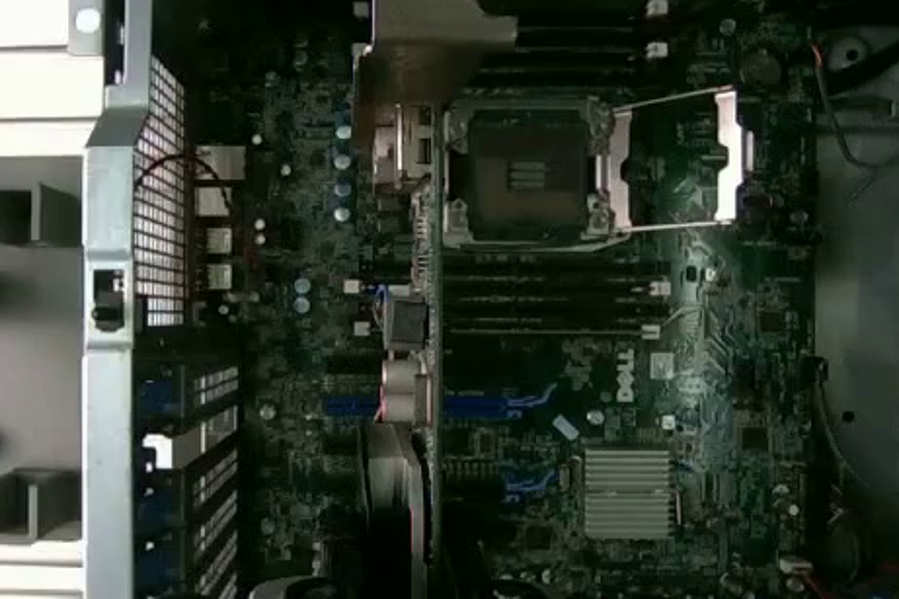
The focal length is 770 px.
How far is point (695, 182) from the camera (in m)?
0.38
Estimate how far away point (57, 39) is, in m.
0.42
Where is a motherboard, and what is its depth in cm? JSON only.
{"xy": [621, 438], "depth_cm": 37.8}
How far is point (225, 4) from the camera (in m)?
0.33
